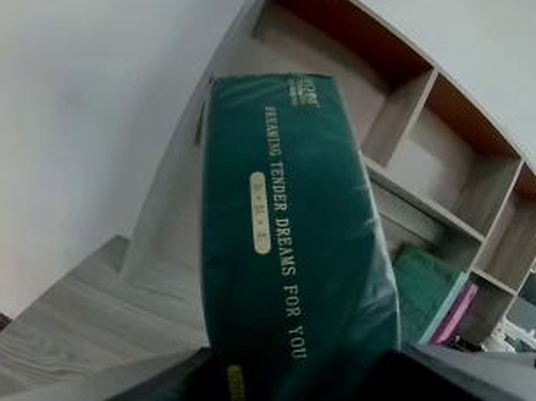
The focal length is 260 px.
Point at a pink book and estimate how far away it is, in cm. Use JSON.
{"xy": [445, 331], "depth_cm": 48.8}
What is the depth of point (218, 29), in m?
0.407
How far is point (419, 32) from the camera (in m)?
0.494
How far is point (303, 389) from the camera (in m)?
0.089
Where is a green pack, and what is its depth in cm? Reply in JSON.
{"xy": [297, 278], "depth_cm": 9.9}
